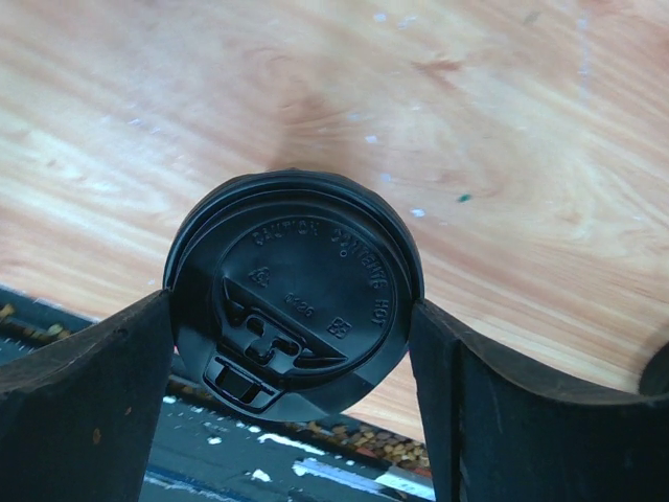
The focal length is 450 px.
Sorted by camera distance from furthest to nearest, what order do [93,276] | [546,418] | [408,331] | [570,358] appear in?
1. [570,358]
2. [93,276]
3. [408,331]
4. [546,418]

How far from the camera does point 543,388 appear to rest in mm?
73

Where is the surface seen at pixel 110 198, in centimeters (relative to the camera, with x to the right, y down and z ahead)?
(-11.6, -2.7, 22.6)

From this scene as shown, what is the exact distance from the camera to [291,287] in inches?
5.46

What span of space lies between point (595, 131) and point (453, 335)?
183 millimetres

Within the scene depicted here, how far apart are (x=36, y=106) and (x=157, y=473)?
240 millimetres

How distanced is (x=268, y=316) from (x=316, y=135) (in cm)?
11.3

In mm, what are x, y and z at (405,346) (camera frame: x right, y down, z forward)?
(22, 31, 146)

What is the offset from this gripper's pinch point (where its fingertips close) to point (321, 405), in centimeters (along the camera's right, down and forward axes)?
(1.0, 3.5, 0.2)

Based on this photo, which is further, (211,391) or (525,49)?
(525,49)

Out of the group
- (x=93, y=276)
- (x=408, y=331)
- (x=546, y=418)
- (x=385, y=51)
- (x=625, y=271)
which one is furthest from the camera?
(x=625, y=271)

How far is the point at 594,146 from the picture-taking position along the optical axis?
0.772 ft

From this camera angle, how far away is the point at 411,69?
214 mm

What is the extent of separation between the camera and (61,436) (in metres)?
0.076

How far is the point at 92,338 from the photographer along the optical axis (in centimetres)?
10.0

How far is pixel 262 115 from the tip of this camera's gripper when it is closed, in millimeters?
109

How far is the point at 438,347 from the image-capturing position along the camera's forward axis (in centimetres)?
10.7

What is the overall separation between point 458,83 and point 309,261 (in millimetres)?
135

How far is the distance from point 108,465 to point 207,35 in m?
0.181

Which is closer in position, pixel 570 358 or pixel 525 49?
pixel 525 49

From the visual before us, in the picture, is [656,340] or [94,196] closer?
[94,196]

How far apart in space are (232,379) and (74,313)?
0.508 feet

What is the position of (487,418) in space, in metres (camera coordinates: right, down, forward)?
(0.026, 0.029, 0.078)

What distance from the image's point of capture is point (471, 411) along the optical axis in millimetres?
86

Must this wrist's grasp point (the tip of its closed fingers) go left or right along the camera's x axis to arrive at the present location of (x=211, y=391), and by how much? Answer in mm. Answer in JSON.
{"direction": "left", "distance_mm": 27}

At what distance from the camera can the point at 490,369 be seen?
3.33 inches

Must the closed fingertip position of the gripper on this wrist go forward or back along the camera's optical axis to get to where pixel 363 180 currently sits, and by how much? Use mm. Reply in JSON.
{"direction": "forward", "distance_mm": 83}
